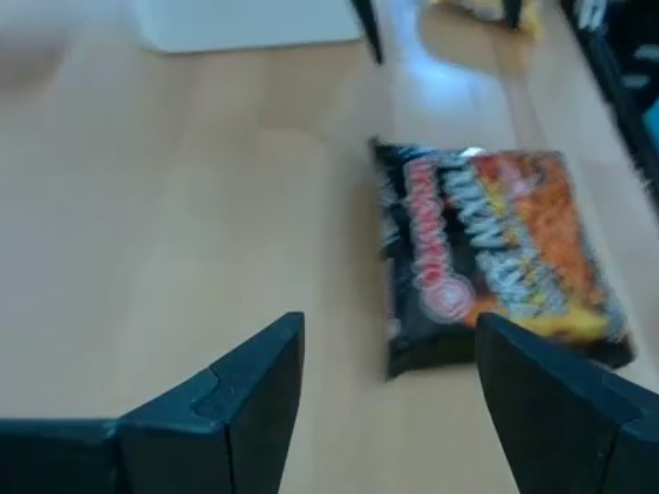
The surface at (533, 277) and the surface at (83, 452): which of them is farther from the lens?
the surface at (533, 277)
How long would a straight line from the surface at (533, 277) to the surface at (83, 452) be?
21.8 cm
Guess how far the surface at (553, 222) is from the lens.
23.4 cm
